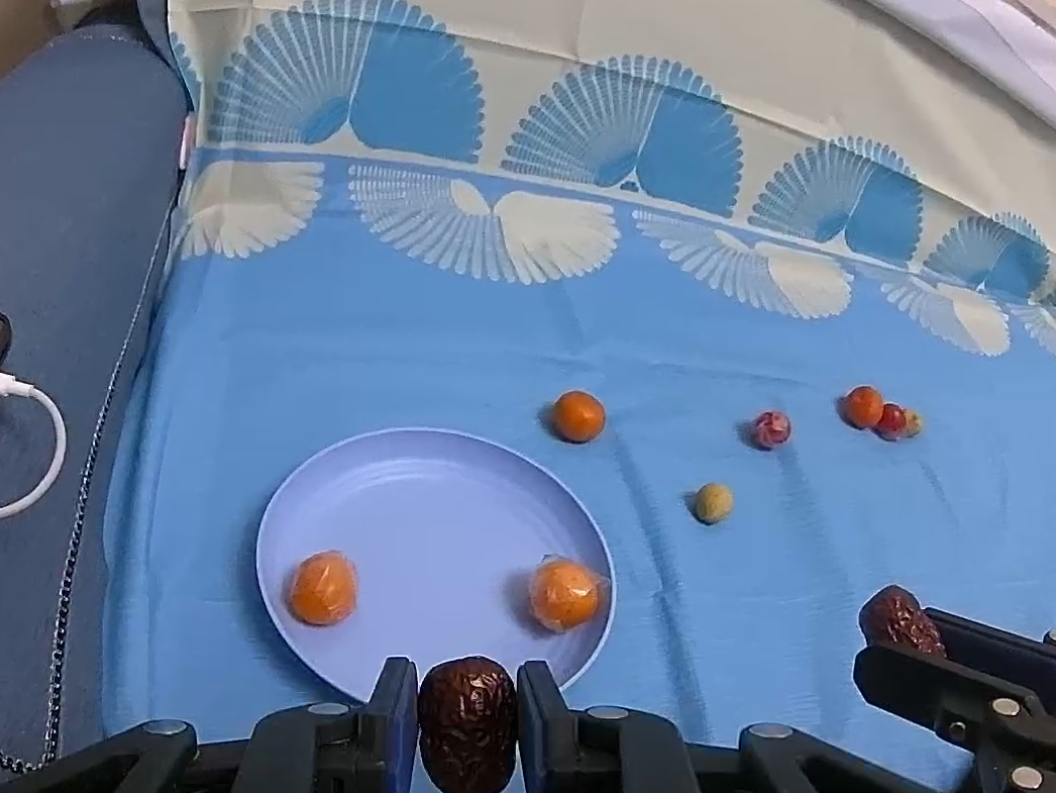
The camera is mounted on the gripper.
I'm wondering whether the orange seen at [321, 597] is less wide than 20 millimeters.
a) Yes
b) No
b) No
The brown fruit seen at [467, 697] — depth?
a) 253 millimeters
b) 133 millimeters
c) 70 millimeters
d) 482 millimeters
b) 133 millimeters
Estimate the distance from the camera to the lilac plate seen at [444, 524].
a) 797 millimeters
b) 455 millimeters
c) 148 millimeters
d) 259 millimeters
b) 455 millimeters
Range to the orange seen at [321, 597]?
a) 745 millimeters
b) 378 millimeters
b) 378 millimeters
